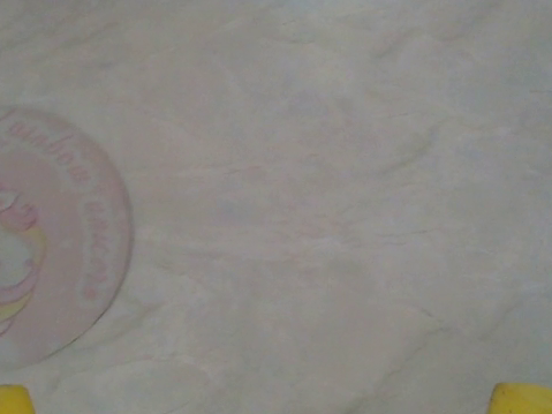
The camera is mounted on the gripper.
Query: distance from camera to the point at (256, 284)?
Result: about 0.313 meters
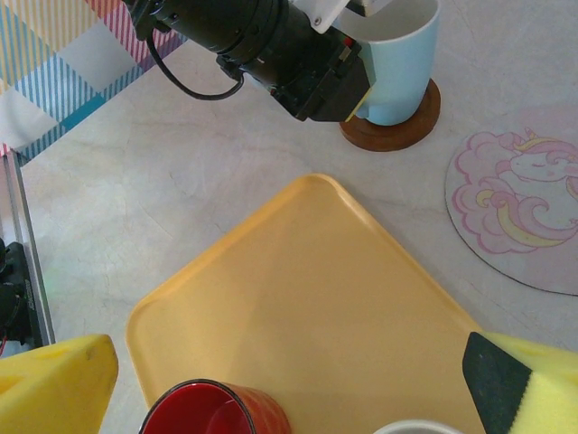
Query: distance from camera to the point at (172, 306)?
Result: about 0.368 meters
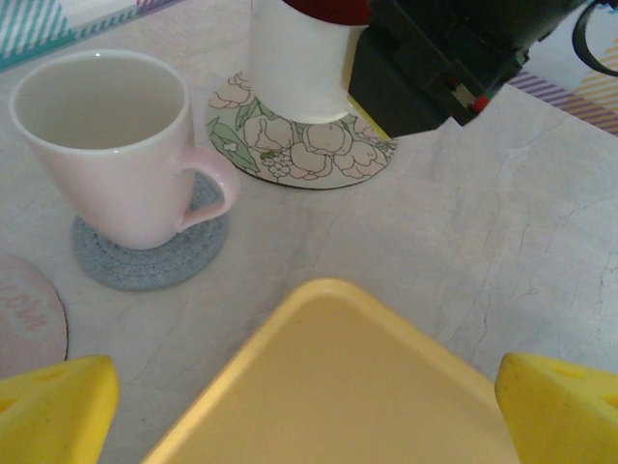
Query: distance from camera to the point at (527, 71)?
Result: about 0.489 meters
